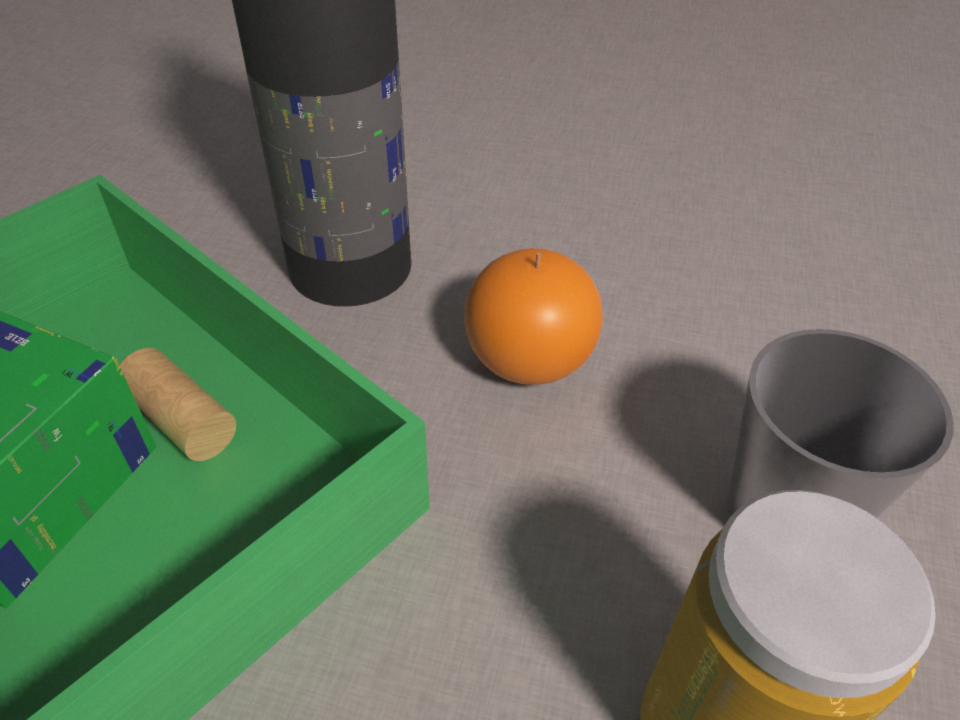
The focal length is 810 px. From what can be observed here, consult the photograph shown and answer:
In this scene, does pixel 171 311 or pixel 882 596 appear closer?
pixel 882 596

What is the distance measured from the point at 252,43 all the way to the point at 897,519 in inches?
17.00

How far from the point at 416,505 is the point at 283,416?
0.108 metres

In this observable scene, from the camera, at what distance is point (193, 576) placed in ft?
1.335

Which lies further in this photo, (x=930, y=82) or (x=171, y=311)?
(x=930, y=82)

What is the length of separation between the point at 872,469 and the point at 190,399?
0.363 metres

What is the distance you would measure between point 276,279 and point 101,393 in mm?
184

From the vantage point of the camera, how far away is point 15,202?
626mm

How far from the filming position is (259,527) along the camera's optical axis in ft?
1.400

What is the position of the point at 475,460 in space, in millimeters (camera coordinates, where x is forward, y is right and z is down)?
(463, -3, 58)

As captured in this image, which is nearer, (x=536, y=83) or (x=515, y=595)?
(x=515, y=595)

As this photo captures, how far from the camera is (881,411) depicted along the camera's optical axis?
40.1cm

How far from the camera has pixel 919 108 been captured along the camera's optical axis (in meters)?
0.744

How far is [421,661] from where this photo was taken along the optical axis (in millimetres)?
382

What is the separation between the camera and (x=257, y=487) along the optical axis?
1.457ft

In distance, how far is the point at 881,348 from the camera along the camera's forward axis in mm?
389

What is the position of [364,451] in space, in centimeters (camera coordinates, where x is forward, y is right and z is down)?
(44.5, -6.4, 5.1)

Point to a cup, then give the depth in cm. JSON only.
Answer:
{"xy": [837, 421], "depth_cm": 42.2}

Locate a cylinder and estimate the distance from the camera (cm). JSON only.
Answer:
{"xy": [178, 404], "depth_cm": 44.3}
